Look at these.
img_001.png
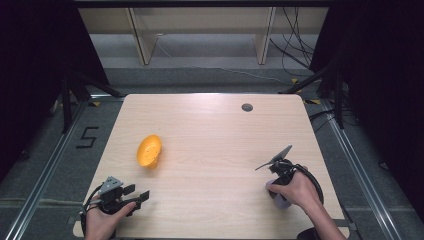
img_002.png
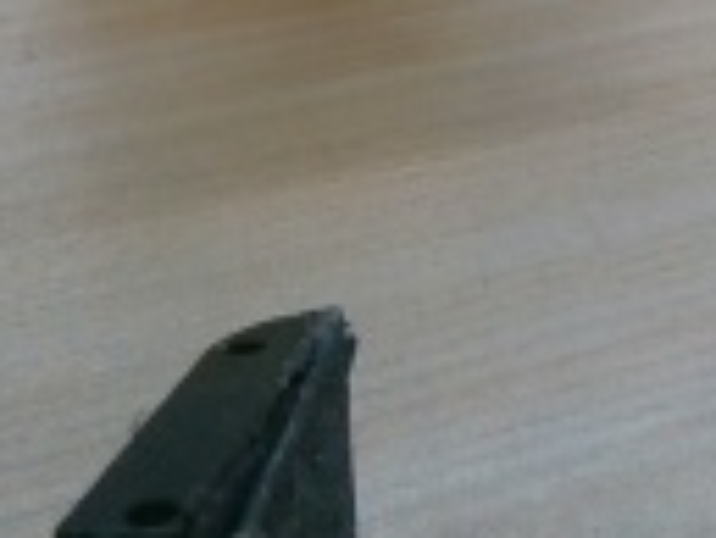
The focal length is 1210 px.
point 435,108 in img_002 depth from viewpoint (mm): 158
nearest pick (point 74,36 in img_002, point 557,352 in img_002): point 557,352 in img_002
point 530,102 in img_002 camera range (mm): 161
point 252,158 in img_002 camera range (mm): 151
